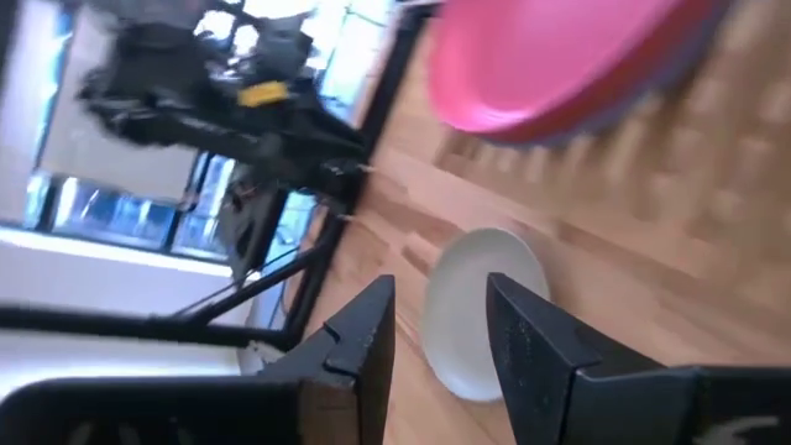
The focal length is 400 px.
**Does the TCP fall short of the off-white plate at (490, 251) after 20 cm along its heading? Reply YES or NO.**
YES

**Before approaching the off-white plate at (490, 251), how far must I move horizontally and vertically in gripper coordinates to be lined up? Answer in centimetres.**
9.5 cm right, 14.9 cm down

